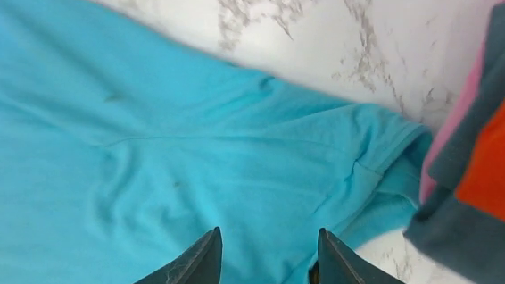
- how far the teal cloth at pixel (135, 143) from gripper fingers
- 17.5 cm
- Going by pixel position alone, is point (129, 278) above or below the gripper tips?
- below
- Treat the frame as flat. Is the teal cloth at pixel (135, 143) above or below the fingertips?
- above
